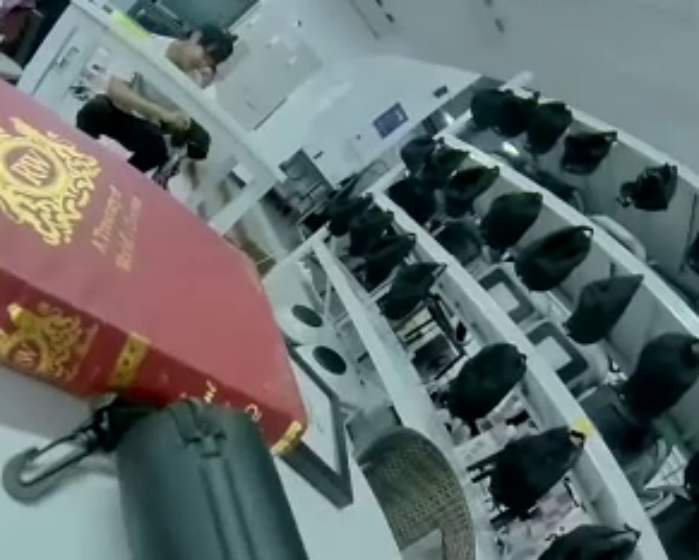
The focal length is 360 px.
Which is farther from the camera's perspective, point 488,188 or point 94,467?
point 488,188

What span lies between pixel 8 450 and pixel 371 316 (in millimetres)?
1476

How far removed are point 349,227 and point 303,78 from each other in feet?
10.718

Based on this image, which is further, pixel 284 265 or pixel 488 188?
pixel 284 265

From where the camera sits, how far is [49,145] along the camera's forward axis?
16.2 cm

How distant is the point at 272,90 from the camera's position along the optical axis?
4.054 meters

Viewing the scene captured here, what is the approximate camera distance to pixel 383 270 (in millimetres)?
1480

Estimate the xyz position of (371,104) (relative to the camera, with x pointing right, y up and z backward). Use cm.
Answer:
(33.7, 224.0, -487.2)

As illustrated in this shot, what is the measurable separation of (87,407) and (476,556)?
3.132 feet

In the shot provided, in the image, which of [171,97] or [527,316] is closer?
[171,97]

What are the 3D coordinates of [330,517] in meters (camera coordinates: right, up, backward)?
(-0.006, -0.171, -0.230)

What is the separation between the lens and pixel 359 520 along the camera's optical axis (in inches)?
10.47

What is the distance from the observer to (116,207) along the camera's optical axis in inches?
6.98

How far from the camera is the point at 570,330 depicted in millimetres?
1038

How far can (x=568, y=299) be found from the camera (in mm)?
1639

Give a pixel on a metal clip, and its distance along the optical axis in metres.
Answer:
(46, 455), 0.082 metres

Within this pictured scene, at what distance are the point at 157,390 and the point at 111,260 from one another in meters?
0.062

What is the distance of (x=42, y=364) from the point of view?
0.305 feet
